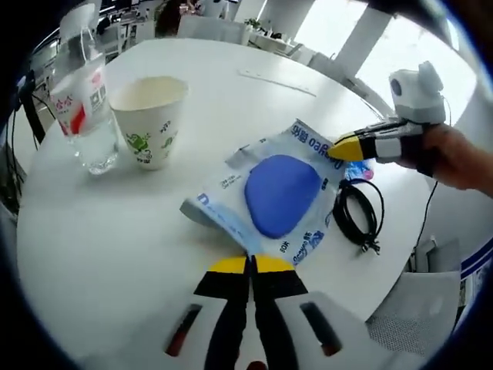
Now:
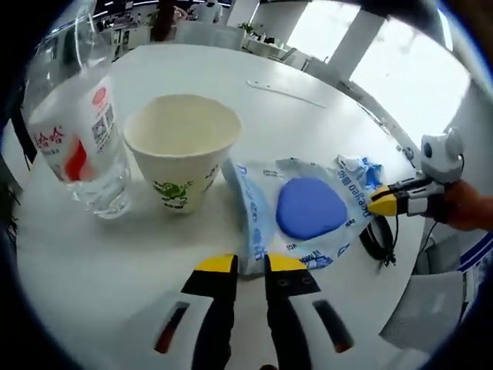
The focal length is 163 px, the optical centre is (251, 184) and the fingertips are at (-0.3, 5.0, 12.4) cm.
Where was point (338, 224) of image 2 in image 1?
[311, 200]
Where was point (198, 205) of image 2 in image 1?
[164, 162]
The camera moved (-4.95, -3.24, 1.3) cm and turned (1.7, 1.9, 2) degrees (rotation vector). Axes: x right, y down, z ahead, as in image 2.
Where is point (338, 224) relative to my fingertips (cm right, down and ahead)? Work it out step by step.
Same point in image 1: (311, 200)
Lens distortion: too large to triangulate
Estimated depth ≈ 17.2 cm
Right of the camera ≈ 10.5 cm
Down from the camera ≈ 4.9 cm
From the fingertips = (right, down, depth) - fingertips = (10.5, 4.9, 17.2) - (-0.3, 5.0, 12.4) = (10.8, -0.1, 4.8) cm
Is that point where the fingertips would close? no
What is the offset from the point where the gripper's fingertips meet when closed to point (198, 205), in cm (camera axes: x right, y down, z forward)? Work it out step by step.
Same point in image 1: (164, 162)
Lens distortion: too large to triangulate
Estimated depth ≈ 13.4 cm
Right of the camera ≈ -4.6 cm
Down from the camera ≈ 1.8 cm
From the fingertips = (right, down, depth) - fingertips = (-4.6, 1.8, 13.4) - (-0.3, 5.0, 12.4) = (-4.3, -3.2, 1.0) cm
Is that point where the fingertips would close? no
